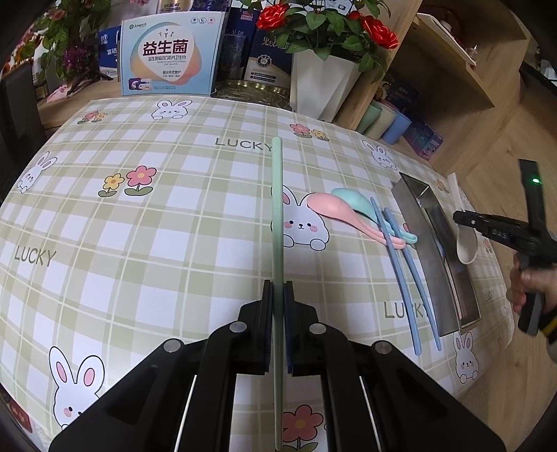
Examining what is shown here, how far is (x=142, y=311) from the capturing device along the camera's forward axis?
148mm

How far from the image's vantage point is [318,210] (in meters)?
0.264

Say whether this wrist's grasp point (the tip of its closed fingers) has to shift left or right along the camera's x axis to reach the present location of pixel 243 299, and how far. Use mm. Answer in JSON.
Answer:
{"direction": "left", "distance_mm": 30}

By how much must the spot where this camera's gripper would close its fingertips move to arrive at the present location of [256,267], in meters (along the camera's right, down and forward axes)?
(-0.020, 0.000, 0.072)

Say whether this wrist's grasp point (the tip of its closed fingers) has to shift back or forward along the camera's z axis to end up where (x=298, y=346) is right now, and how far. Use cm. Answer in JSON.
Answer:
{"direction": "back", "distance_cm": 5.7}

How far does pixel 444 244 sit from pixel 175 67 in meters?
0.702

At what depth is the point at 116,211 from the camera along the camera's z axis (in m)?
0.190

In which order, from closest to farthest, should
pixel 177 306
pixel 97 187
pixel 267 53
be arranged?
1. pixel 177 306
2. pixel 97 187
3. pixel 267 53

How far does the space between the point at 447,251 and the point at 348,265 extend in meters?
0.228

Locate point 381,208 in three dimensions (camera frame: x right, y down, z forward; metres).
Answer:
(0.169, -0.037, 0.315)

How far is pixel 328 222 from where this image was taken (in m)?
0.262

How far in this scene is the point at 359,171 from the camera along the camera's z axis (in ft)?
1.170

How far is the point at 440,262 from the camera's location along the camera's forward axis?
0.230 metres

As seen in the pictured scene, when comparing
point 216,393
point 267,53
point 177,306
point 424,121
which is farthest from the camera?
point 424,121

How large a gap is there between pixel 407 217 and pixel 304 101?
348 mm

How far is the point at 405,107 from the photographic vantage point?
2.075 feet

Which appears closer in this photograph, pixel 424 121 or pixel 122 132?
pixel 122 132

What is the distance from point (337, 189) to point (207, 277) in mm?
210

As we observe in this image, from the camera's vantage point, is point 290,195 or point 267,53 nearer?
point 290,195

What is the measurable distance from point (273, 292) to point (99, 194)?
243mm

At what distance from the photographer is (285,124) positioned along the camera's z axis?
1.259ft

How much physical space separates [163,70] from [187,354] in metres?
0.599

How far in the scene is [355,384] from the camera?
0.162 feet

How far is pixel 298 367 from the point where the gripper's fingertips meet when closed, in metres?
0.067

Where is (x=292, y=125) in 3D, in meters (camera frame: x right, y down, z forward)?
(0.032, -0.210, 0.390)

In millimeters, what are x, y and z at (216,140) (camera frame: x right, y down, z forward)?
(-93, -140, 300)

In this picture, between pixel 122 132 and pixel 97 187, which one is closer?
pixel 97 187
